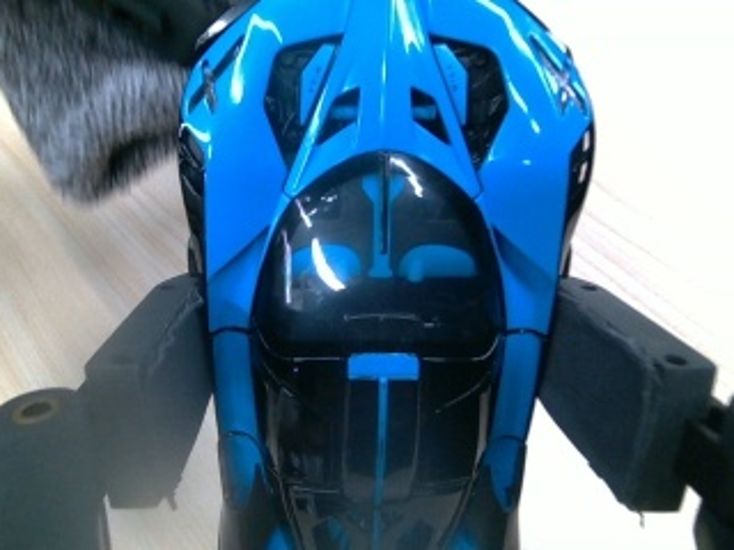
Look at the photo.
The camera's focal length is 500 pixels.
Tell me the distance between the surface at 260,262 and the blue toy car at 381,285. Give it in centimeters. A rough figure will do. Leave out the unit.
2
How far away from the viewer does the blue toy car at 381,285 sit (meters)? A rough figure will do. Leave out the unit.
0.07
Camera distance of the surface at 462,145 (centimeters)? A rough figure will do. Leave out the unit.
7
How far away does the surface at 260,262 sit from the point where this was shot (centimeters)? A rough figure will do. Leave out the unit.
7
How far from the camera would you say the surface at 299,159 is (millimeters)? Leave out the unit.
70
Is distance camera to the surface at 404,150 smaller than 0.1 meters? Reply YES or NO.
YES
